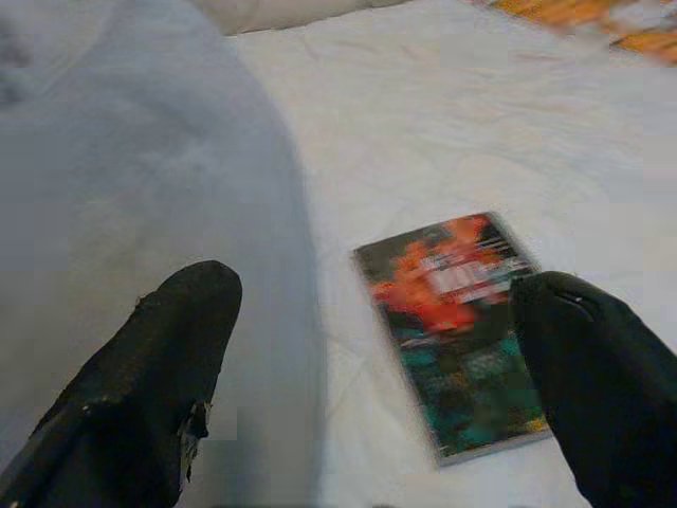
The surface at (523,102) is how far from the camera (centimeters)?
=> 68 cm
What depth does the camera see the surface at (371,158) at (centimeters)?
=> 58 cm
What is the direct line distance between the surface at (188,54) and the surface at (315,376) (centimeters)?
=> 24 cm
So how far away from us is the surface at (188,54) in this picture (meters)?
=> 0.27 m
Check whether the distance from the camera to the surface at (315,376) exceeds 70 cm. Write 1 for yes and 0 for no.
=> 0
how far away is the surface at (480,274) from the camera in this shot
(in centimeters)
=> 38 cm
